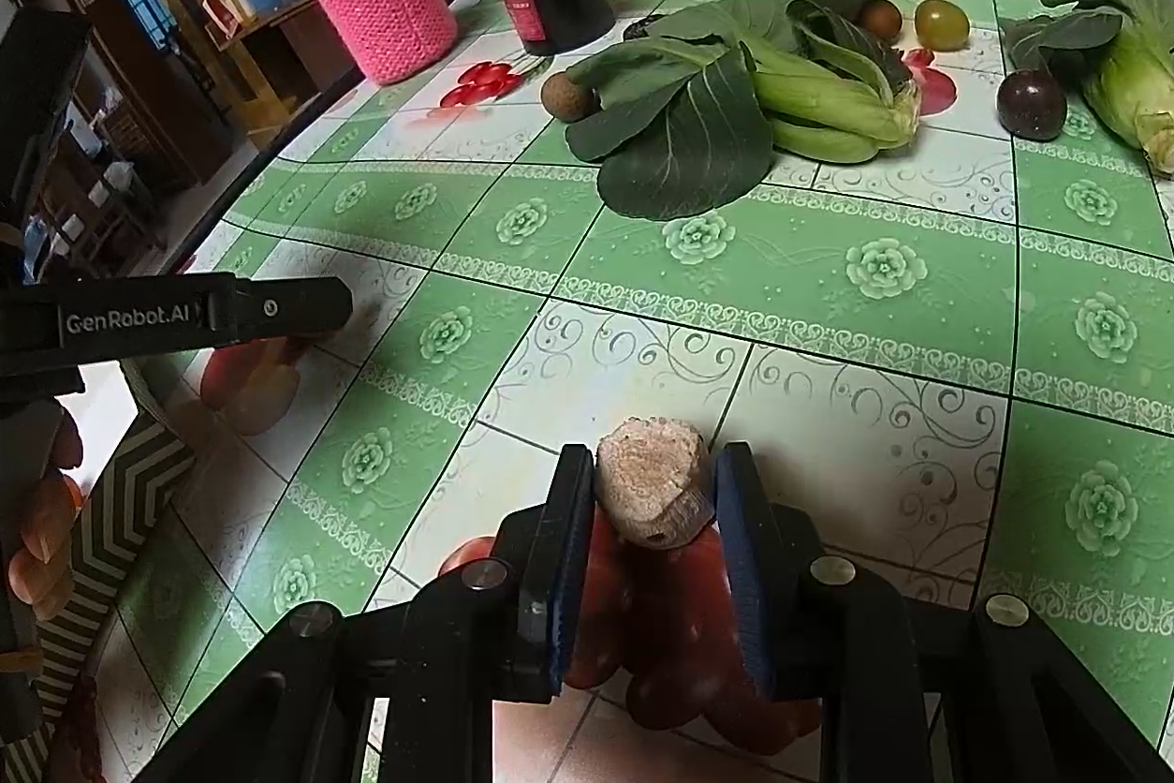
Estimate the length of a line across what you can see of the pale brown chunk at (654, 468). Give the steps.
Real span ~ 2.8 cm
Edge pixels: (654, 418), (654, 549)
Apparent span = 549 - 418 = 131 px
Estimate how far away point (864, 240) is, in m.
0.16
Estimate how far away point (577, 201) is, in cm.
20.4
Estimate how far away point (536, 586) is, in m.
0.08
